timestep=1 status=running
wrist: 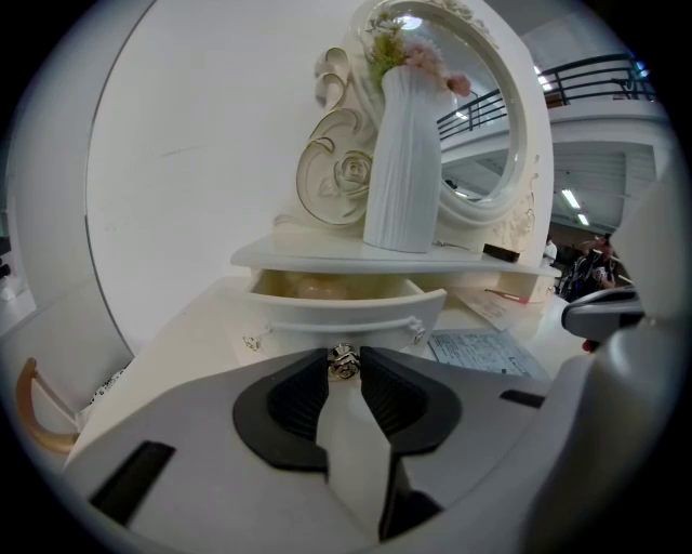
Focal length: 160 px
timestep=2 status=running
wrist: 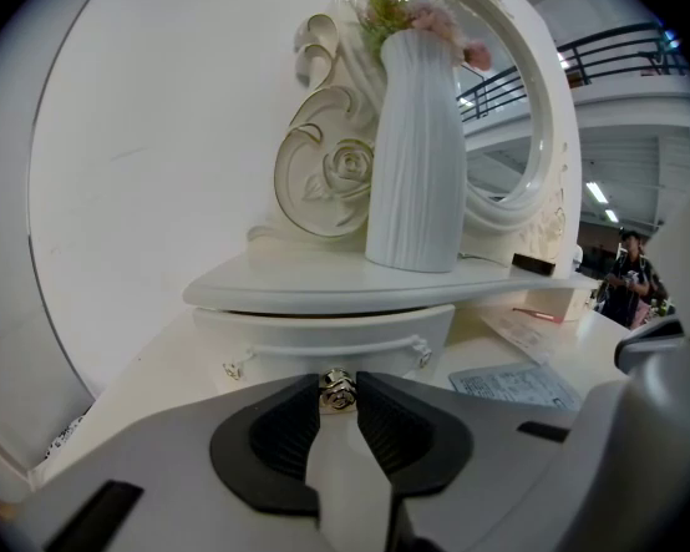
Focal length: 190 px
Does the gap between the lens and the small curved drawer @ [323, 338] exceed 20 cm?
no

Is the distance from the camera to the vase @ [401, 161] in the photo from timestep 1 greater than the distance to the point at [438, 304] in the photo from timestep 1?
yes

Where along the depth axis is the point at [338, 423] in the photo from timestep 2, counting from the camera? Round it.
11 cm

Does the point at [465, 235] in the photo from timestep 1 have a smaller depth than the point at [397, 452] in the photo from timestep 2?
no

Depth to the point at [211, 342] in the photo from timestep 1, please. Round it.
13 cm

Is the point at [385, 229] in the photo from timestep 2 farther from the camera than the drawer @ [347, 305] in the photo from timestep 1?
yes

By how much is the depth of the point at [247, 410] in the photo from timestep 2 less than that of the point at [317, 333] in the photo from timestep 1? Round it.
4 cm

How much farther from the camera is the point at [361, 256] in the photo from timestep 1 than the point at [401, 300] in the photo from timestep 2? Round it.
4 cm

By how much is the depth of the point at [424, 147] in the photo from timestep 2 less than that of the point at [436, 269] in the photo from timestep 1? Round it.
3 cm

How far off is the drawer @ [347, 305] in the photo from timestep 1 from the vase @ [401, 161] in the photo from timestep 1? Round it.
16 cm

